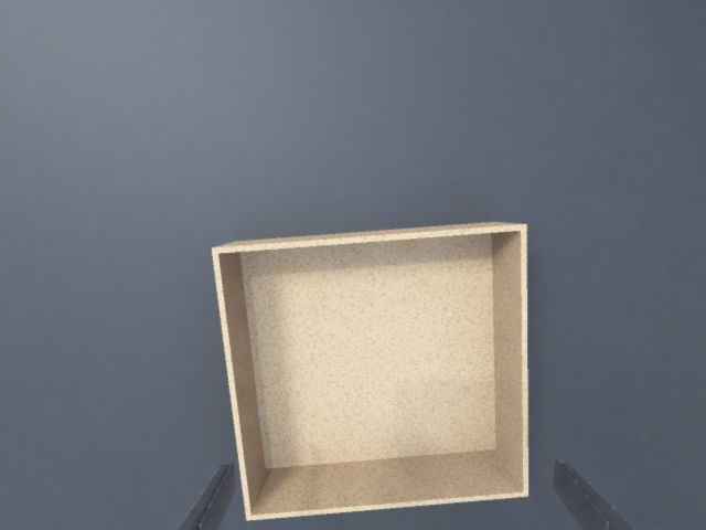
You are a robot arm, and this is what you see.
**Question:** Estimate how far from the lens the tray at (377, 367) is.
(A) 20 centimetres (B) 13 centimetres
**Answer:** (A)

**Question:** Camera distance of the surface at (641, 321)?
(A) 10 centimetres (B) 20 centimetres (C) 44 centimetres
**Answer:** (B)

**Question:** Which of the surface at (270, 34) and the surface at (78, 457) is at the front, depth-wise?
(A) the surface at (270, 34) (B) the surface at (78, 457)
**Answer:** (A)

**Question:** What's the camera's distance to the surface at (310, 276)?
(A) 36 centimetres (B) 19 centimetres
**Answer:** (B)

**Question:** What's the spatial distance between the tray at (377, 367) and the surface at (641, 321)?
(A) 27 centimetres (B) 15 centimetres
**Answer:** (B)

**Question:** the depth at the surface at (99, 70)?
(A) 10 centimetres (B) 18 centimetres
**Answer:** (B)

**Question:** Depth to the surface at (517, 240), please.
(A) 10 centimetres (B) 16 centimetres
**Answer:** (B)

